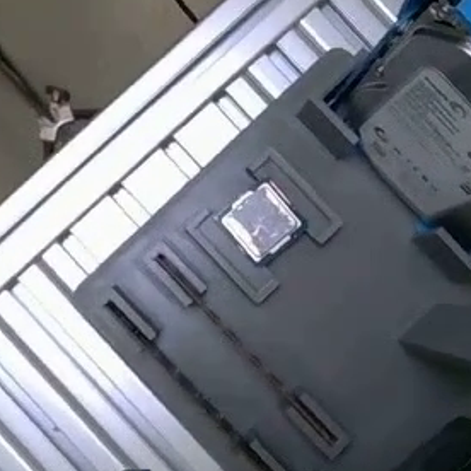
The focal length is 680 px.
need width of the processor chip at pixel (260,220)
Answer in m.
0.033 m.
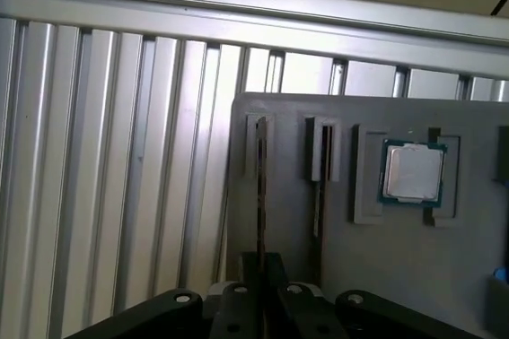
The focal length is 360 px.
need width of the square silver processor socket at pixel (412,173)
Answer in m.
0.032 m.
